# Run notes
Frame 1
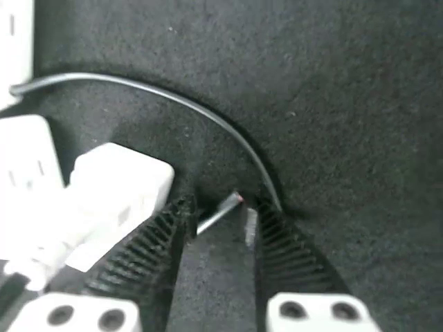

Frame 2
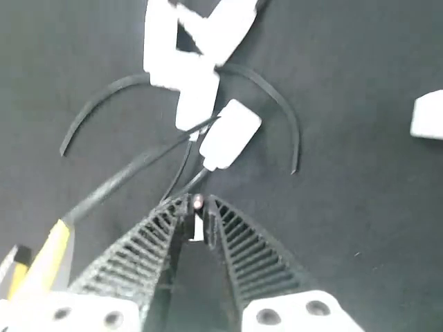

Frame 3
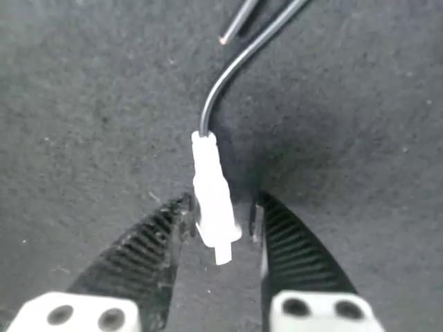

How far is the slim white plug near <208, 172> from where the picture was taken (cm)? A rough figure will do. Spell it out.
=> eleven centimetres
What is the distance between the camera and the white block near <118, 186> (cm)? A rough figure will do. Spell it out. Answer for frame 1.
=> eleven centimetres
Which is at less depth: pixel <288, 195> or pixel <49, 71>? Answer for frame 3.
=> pixel <49, 71>
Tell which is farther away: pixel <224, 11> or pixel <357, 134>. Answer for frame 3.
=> pixel <357, 134>
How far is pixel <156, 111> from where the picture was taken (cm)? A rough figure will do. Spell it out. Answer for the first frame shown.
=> eleven centimetres
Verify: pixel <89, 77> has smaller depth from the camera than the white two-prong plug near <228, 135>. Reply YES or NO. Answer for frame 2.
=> NO
